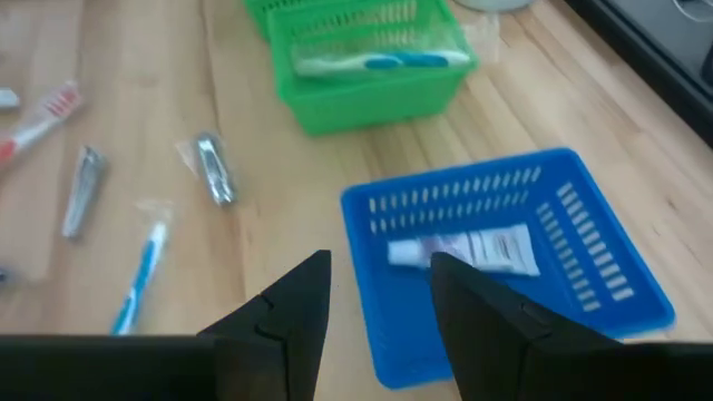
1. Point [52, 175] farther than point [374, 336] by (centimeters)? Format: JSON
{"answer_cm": 12.5}
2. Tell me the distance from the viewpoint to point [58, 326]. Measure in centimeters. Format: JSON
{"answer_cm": 24.2}
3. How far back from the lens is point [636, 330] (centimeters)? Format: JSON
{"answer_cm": 17.5}
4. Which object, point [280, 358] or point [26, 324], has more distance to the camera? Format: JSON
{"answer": "point [26, 324]"}
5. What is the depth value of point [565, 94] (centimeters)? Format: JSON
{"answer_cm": 32.6}
